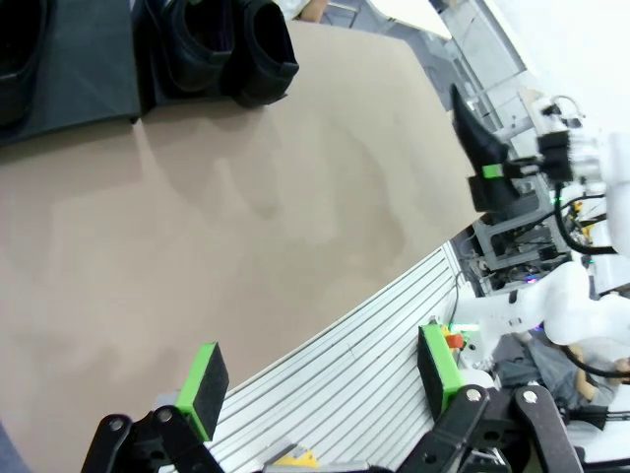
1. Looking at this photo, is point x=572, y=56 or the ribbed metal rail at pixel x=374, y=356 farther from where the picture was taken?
point x=572, y=56
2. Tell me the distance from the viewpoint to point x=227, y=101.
53.4 centimetres
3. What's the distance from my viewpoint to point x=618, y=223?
44.6 centimetres
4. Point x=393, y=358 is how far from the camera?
80.3 centimetres
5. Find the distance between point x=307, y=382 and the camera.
65.4 centimetres
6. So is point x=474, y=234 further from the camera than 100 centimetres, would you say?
yes
